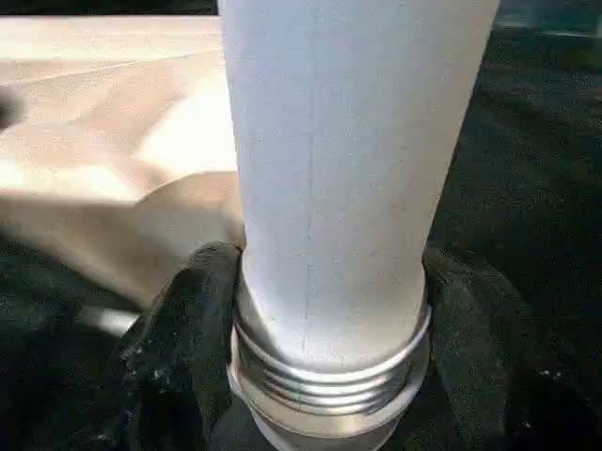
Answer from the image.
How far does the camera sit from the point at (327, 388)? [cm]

8.4 cm

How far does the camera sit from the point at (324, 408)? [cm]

8.6 cm

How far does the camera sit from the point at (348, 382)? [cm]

8.3 cm

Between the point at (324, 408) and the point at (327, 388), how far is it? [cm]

0.6 cm

